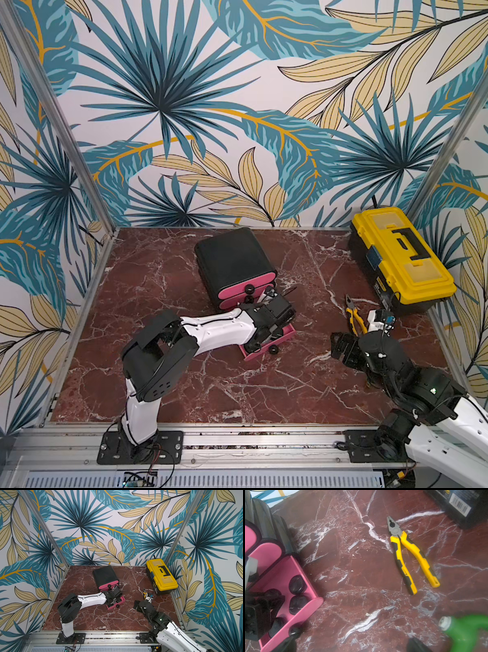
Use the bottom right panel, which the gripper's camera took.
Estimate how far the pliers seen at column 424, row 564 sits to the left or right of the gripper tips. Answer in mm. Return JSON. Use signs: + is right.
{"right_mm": 136}

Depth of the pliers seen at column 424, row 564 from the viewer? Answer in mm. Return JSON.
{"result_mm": 219}

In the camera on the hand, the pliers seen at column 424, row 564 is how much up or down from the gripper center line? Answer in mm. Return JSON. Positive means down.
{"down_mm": -7}

